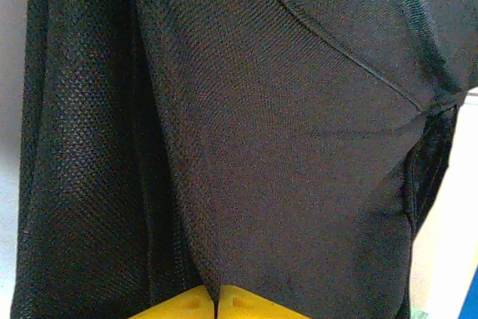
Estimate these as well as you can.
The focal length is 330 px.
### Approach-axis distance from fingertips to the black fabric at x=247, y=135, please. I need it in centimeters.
5.8 cm.

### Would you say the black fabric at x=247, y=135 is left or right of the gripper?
Right.

